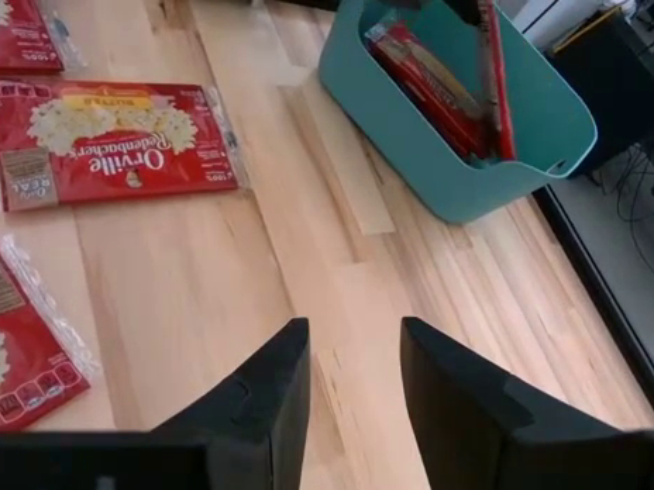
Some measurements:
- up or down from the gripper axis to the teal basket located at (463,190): down
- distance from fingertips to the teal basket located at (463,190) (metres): 0.35
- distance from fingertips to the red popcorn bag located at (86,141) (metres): 0.29
